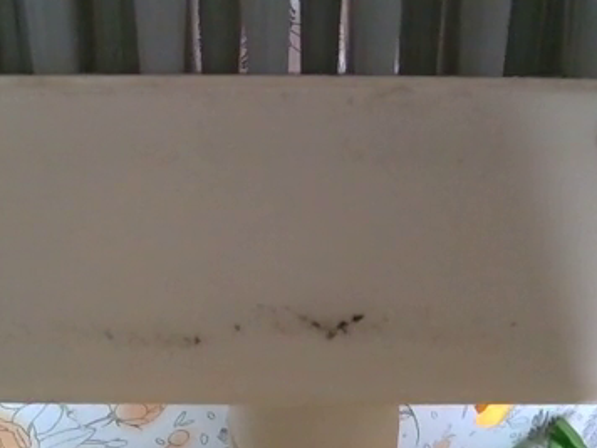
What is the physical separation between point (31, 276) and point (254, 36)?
29mm

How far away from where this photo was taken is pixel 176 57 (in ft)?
0.196

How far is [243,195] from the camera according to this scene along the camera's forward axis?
0.055 metres

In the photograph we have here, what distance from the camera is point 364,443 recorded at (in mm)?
66

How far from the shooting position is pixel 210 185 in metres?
0.055

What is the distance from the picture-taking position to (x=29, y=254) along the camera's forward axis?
0.182 feet

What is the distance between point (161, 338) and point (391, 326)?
2.0 centimetres

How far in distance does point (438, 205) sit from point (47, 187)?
1.29 inches

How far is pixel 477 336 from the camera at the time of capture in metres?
0.058

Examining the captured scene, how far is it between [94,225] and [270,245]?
0.049 ft

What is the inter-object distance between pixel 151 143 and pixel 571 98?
0.114 feet

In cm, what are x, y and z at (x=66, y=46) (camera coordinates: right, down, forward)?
(-2.1, -1.6, 5.9)

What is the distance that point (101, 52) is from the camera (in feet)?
0.202

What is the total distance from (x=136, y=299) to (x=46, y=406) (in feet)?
0.573

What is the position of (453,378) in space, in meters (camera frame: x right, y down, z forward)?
(0.014, 0.014, 0.059)

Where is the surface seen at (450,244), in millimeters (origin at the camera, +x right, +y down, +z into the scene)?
(13, 2, 57)

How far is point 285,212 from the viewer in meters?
0.055

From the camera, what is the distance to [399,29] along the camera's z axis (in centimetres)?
6.2
